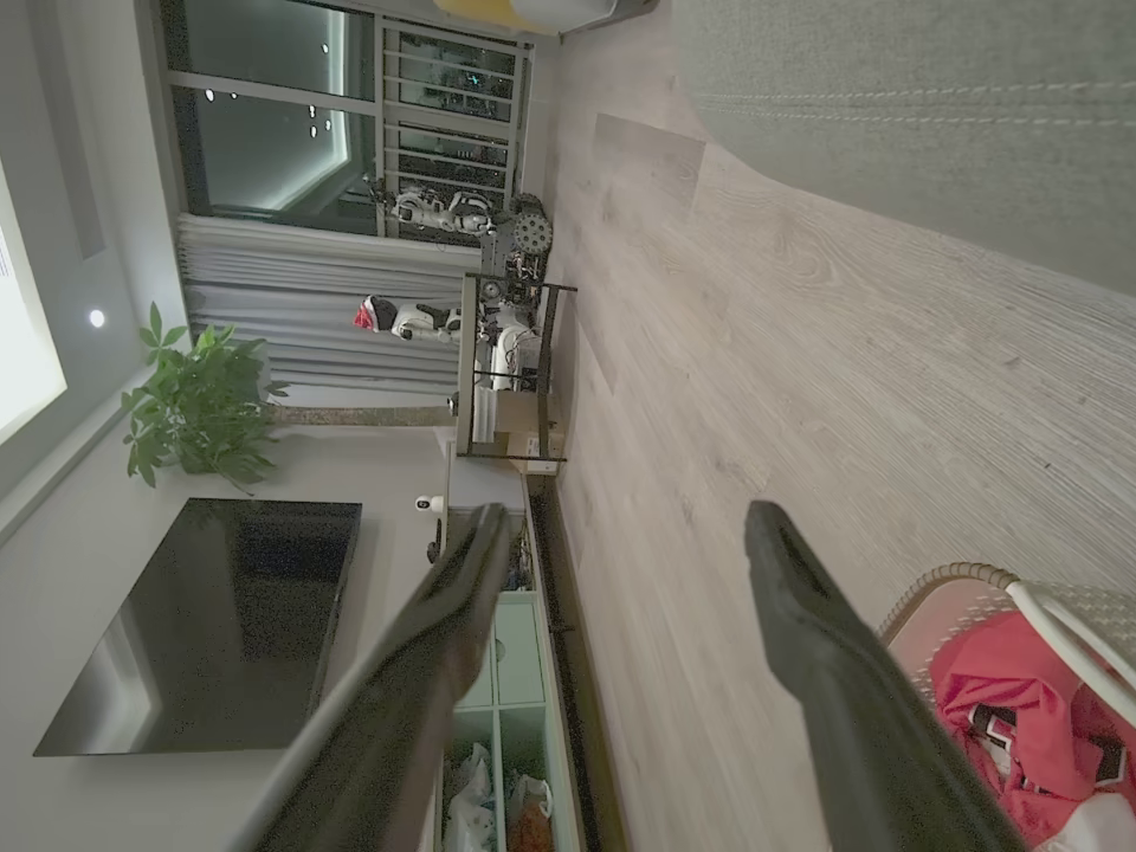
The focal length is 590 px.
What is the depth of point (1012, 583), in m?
0.36
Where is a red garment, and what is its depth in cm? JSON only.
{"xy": [998, 666], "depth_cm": 39.3}
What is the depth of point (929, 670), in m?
0.46
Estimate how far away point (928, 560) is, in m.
0.61
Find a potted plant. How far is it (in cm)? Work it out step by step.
Location: (199, 410)
Edges: (128, 391), (271, 415)
Size in the image = sqrt((271 - 128)^2 + (415 - 391)^2) = 145 px
Physical size ≈ 82.5 cm
Distance from the camera = focal length * physical size / size in the image = 590 * 82.5 / 145 = 335.7 cm
